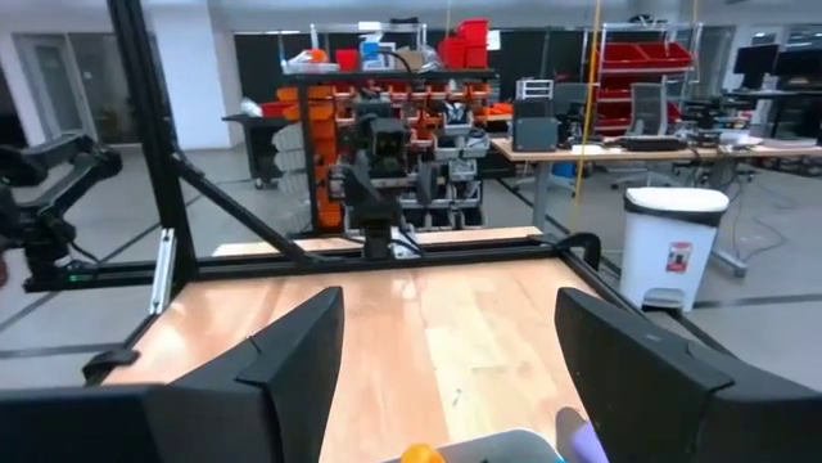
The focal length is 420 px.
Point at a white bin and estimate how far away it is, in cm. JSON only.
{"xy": [674, 214], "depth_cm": 192.4}
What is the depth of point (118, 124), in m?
5.075
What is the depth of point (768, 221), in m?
3.346
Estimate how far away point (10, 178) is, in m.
0.675
